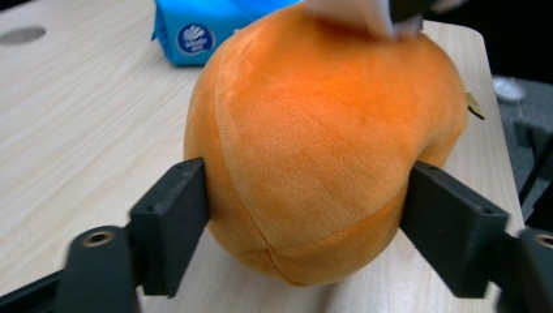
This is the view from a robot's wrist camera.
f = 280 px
Distance between point <69, 200> and point <85, 86> please
Report lengths in m. Tell me briefly. About 0.135 m.
Depth of point <496, 187> from the viewer in m? Tell me briefly. Somewhere near 0.196 m.
Range to point <78, 256> in m? Tell me briefly. Approximately 0.056 m.
depth from camera for point <448, 291>
Report lengths in m. Tell me briefly. The depth is 0.148 m.
I'd like the distance from the camera to point <433, 116>. Report lengths in m. Tell me briefly. About 0.088 m from the camera.
Measure point <448, 291> to point <78, 256>, straight line. Report lengths in m. Tell me briefly. Around 0.168 m, point to point.
